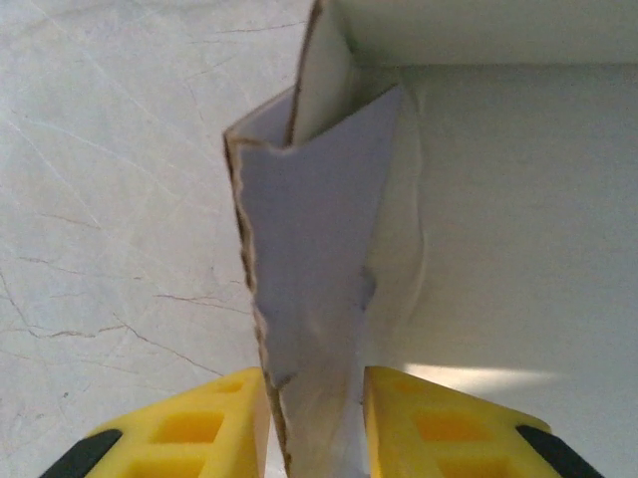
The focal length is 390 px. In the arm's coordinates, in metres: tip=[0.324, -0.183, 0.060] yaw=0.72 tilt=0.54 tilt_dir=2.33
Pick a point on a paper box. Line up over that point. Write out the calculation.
Paper box: pixel (437, 188)
Going straight down, the gripper lands at: (318, 352)
Offset right in the image ~ 0.041 m
Offset up in the image ~ 0.054 m
Image right, in the arm's axes = (cos(yaw), sin(yaw)) = (cos(0.72), sin(0.72)) = (0.752, 0.659)
Image up, in the arm's axes = (-sin(yaw), cos(yaw)) = (-0.659, 0.752)
Move = offset right * image right + offset up * image up = 0.041 * (0.752, 0.659) + 0.054 * (-0.659, 0.752) = (-0.005, 0.068) m
Goal = tip + move = (0.324, -0.183) + (-0.005, 0.068) = (0.319, -0.115) m
Distance to move = sqrt((-0.005)**2 + 0.068**2) = 0.068 m
Lined up to begin with (within 0.02 m)? 0.068 >= 0.02, so no
